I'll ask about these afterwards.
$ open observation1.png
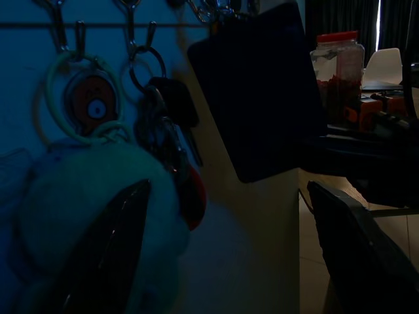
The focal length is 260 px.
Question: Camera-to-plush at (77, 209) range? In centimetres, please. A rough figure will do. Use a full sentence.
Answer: The plush at (77, 209) lies at roughly 9 cm from the camera.

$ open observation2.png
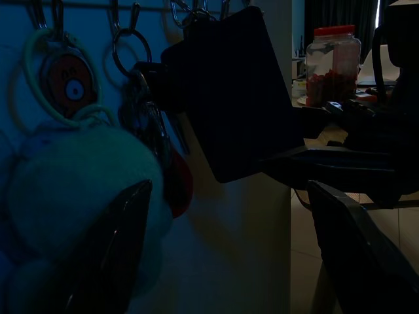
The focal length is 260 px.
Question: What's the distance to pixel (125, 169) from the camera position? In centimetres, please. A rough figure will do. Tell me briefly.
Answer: The camera is separated from pixel (125, 169) by 10 cm.

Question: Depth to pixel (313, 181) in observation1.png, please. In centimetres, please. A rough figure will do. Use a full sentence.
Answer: The camera sees pixel (313, 181) in observation1.png at a depth of 11 cm.

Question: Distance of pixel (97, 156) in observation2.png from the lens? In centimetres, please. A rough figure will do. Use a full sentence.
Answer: Relative to the camera, pixel (97, 156) in observation2.png sits at a depth of 10 cm.

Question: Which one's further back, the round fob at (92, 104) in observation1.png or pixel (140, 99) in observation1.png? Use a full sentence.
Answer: Of the round fob at (92, 104) in observation1.png and pixel (140, 99) in observation1.png, the one with the larger depth is pixel (140, 99) in observation1.png.

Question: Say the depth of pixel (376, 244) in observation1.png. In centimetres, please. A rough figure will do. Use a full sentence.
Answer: Pixel (376, 244) in observation1.png has a depth from the camera of 7 cm.

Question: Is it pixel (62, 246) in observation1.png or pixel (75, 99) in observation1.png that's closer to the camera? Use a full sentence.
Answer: Of pixel (62, 246) in observation1.png and pixel (75, 99) in observation1.png, nearest the camera position is pixel (62, 246) in observation1.png.

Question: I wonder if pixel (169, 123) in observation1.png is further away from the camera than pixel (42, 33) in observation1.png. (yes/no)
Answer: Yes

